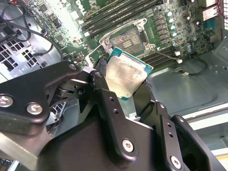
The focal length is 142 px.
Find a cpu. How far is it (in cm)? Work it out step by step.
Pixel: (126, 76)
Endpoints: (106, 65), (140, 84)
Apparent size = √((140 - 106)² + (84 - 65)²) = 39 px
Physical size ≈ 4.1 cm
Depth = focal length · physical size / apparent size = 142 · 4.1 / 39 = 14.9 cm
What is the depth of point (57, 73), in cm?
9.0
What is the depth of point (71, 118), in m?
0.345
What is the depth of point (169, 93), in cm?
26.8
